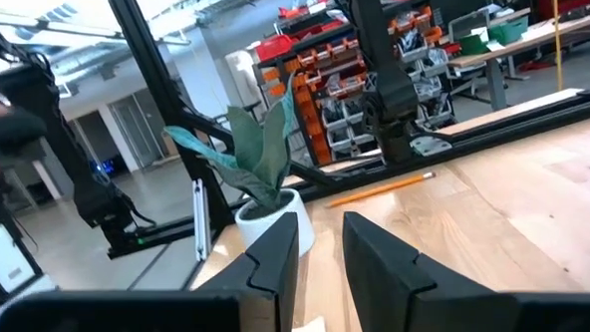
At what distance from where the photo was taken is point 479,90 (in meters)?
3.592

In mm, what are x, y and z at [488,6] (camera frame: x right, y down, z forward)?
(2052, -1689, 3458)

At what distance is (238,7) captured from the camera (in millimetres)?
4574

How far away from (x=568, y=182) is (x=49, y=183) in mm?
5698

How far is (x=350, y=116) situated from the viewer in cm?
213.1

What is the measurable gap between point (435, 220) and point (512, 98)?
350.8cm

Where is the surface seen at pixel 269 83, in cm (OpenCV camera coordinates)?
(-20.6, -66.9, 261.9)

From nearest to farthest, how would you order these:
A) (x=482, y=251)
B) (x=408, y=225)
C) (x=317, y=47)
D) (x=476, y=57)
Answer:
(x=482, y=251)
(x=408, y=225)
(x=476, y=57)
(x=317, y=47)

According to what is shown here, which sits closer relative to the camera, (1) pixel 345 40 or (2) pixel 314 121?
(1) pixel 345 40

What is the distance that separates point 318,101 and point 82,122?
161.83 inches

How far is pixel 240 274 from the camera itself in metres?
0.063

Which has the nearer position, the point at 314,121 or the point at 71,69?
the point at 314,121

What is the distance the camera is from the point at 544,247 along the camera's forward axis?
30.4cm

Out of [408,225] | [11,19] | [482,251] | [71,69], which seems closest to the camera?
[482,251]

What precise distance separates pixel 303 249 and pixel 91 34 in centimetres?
466.7

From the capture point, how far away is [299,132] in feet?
8.498

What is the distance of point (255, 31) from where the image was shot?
4.643 metres

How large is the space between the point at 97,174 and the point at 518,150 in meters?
0.752

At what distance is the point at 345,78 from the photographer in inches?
84.93

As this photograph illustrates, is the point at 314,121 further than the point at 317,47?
Yes

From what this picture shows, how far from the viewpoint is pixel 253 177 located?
409 millimetres

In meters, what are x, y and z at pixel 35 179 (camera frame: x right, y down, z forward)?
(-3.728, 0.200, 4.502)

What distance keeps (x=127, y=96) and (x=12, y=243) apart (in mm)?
2654
